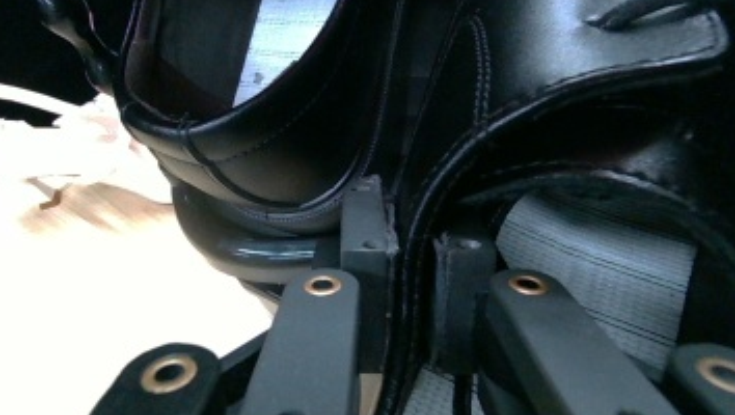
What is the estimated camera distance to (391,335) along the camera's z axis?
0.284 feet

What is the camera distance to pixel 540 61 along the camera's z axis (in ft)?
0.245

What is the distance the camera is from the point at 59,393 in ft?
0.939

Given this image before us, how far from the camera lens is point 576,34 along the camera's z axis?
0.074 metres

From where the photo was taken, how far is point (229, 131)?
0.119 meters

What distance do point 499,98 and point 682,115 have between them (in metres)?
0.029

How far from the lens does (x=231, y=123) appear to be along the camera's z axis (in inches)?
4.65

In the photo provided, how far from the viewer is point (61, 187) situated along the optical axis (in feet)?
1.281

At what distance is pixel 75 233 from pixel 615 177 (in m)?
0.398

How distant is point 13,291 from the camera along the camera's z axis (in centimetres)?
33.5

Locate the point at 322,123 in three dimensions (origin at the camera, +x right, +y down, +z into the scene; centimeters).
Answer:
(-1.4, -2.6, 13.8)

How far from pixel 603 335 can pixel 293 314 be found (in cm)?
4.3

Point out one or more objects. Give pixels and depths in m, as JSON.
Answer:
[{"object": "black leather shoe", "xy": [565, 129], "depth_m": 0.078}]

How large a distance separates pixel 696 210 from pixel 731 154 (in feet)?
0.038

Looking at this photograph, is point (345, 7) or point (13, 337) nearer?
point (345, 7)

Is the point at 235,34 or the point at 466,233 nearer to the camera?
the point at 466,233

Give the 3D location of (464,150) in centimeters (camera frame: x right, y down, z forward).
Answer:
(1.7, -1.0, 7.8)

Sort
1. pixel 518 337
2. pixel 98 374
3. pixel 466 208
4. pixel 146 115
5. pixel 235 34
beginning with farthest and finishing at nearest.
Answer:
pixel 98 374
pixel 235 34
pixel 146 115
pixel 466 208
pixel 518 337
